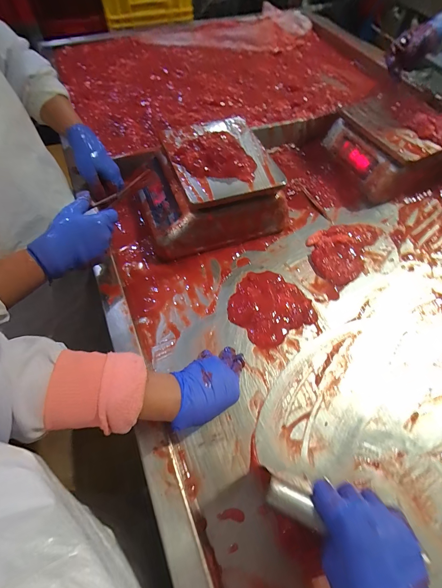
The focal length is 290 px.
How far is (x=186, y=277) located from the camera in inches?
21.36

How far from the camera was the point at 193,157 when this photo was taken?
0.509 metres

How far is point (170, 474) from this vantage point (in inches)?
14.01

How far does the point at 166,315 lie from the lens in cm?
50.0

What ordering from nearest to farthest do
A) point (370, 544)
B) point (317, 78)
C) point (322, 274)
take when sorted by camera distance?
point (370, 544) → point (322, 274) → point (317, 78)

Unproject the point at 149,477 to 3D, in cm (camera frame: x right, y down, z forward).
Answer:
(-8.8, 22.6, 35.3)

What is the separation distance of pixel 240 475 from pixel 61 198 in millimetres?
514

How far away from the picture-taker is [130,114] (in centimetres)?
77.8

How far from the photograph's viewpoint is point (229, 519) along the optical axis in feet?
1.195

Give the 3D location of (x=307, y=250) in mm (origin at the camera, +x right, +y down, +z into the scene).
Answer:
(180, -90, 598)

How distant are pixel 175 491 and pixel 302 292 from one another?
0.372 meters

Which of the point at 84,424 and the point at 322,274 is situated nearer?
the point at 84,424

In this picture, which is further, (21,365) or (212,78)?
(212,78)

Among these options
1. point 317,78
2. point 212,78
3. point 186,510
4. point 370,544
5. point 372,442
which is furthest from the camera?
point 317,78

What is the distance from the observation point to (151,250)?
56.9cm

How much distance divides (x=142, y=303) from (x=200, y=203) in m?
0.202

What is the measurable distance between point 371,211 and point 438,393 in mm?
400

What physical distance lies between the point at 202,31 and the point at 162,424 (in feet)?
4.122

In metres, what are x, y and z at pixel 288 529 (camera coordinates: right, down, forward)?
(0.084, 0.293, 0.357)

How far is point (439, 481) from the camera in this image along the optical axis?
0.400 metres

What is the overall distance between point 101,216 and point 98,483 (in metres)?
0.458

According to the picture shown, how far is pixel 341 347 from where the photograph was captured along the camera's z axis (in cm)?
49.3

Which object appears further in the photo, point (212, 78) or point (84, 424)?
point (212, 78)
